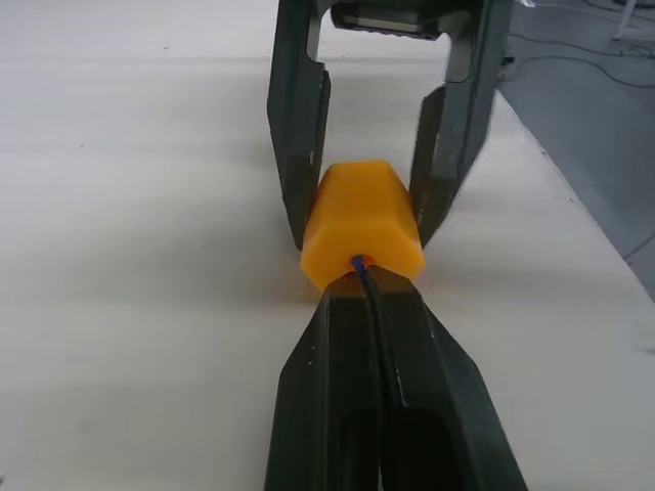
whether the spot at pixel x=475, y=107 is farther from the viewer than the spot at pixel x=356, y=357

yep

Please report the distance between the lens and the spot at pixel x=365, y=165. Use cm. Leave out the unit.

11.5

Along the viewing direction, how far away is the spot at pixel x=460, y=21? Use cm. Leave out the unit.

11.0

